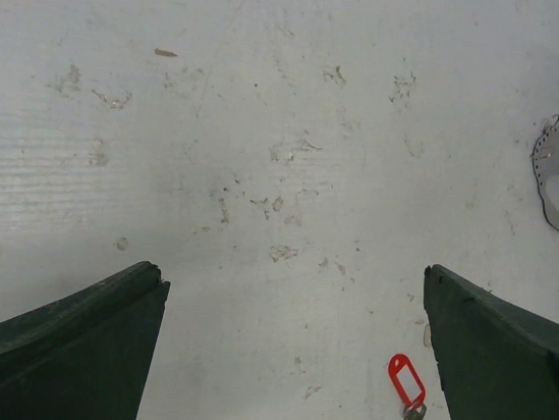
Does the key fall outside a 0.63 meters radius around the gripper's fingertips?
no

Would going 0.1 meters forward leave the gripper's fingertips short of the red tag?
no

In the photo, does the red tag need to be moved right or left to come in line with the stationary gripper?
left

